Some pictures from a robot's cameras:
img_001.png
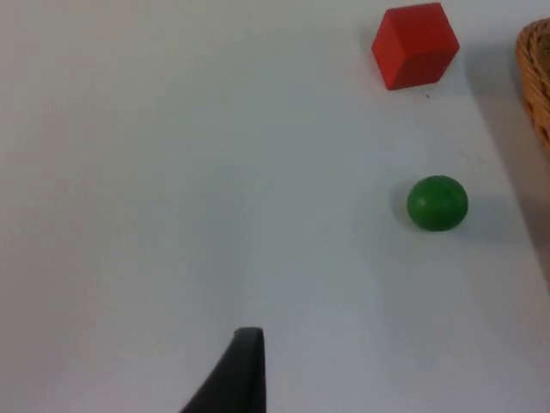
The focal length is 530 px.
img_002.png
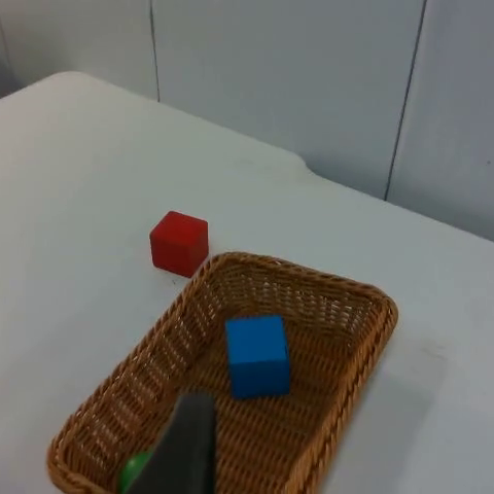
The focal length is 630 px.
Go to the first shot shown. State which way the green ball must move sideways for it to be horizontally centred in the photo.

left

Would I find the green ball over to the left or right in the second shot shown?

left

